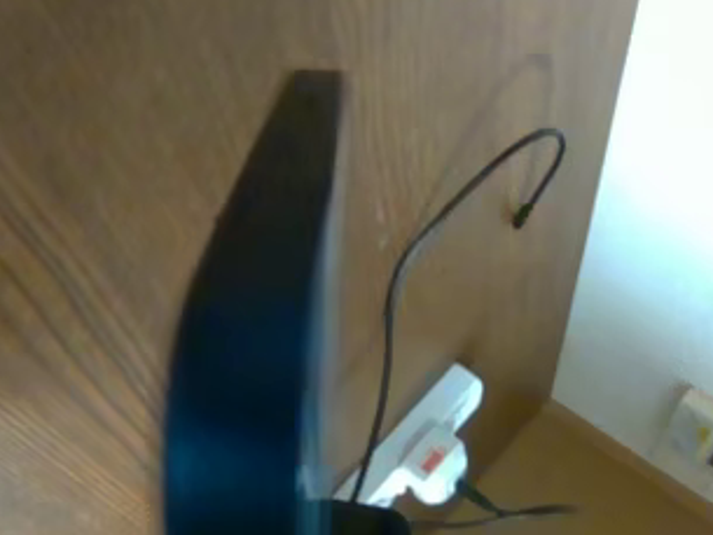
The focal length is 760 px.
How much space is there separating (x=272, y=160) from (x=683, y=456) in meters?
0.914

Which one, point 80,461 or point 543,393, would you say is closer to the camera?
point 80,461

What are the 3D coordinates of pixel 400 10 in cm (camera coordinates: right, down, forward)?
(1.8, -10.6, 32.8)

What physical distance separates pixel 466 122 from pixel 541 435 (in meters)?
0.706

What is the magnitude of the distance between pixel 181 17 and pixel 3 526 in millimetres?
213

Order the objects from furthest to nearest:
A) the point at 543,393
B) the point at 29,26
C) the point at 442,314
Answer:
the point at 543,393 > the point at 442,314 > the point at 29,26

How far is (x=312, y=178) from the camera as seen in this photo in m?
0.077

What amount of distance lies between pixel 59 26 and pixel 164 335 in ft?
0.467

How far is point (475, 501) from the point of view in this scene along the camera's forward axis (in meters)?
0.972

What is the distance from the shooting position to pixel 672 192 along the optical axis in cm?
61.8

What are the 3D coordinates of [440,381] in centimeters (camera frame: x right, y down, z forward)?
(6.8, 9.5, 62.8)

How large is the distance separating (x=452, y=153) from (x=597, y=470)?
0.699m

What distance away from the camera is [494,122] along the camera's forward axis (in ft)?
1.488

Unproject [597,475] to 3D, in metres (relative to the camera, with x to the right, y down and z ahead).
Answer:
(0.309, 0.270, 0.987)

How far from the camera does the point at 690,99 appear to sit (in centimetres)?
54.5

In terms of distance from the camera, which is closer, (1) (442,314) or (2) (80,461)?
(2) (80,461)

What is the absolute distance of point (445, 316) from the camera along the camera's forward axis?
1.834 ft

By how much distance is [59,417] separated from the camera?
0.945 ft

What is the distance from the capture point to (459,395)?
62.1 cm

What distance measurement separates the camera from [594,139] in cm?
60.2

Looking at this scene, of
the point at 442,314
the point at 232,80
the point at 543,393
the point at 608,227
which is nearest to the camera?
the point at 232,80

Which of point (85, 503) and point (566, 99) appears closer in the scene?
point (85, 503)

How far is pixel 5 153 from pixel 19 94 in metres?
0.018
